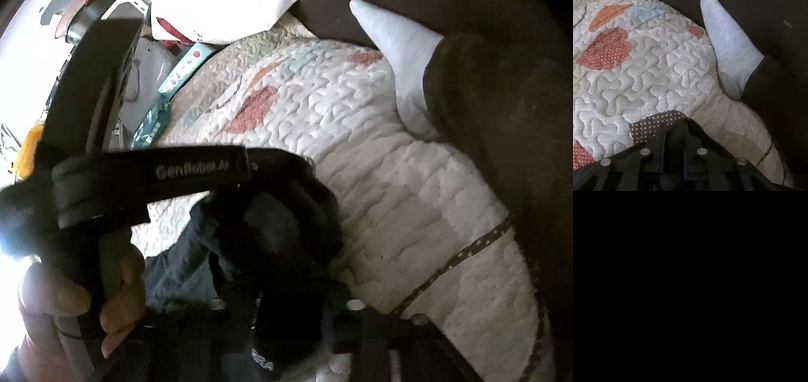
Q: Which is more close to camera, the quilt located at [624, 76] or pixel [640, 37]? Return JSON.
A: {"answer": "quilt located at [624, 76]"}
Q: Which has more distance from the camera: pixel [638, 60] or pixel [691, 155]? Return JSON.
A: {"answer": "pixel [638, 60]"}
Q: Say the depth of pixel [784, 87]. (in millimetres) A rough figure will do. Return JSON.
A: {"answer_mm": 154}
Q: Quick sanity check: pixel [754, 132] more than 290 mm out from the camera? Return JSON.
A: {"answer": false}
Q: is pixel [637, 83] further away than 92 mm from cam
Return JSON.
A: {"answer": true}
Q: Checking: how far is pixel [654, 83] from my camera right now? (in millimetres) A rough figure will do. Return JSON.
A: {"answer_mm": 167}
